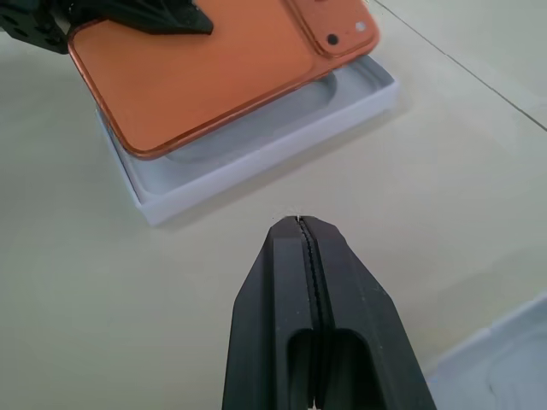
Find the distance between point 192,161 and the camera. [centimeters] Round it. About 20 cm
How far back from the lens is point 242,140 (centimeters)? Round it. About 21 cm
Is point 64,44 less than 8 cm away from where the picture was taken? No
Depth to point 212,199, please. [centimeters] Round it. About 20 cm
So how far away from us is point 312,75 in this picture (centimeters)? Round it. About 18 cm
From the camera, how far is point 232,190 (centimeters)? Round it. About 20 cm
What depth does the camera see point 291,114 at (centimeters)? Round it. About 22 cm
